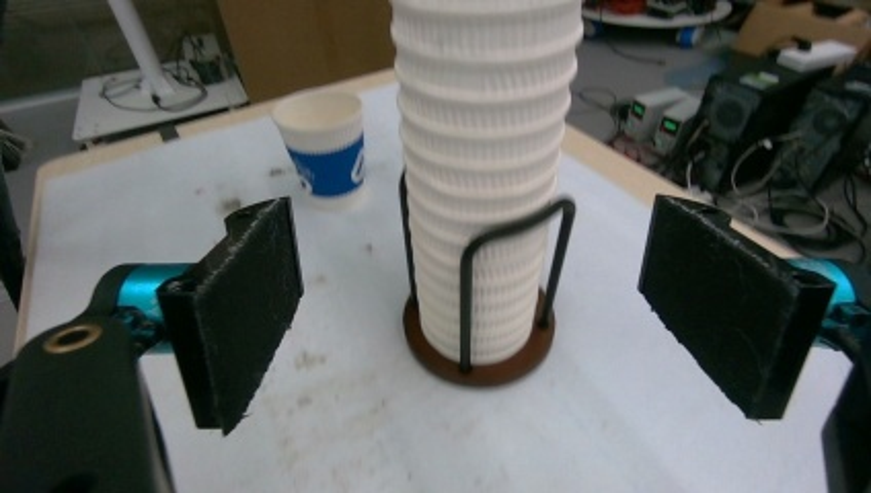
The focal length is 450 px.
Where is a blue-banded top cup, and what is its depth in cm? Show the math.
Pixel: (315, 116)
Edge pixels: (316, 93), (321, 203)
Span in pixels = sqrt((321 - 316)^2 + (203 - 93)^2) = 110 px
Real span ≈ 10.2 cm
Depth = focal length * real span / span in pixels = 450 * 10.2 / 110 = 41.7 cm
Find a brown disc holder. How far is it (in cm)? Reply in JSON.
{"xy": [481, 374], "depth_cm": 28.3}
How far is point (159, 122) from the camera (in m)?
1.832
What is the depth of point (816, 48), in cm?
139.4
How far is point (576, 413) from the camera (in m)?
0.273
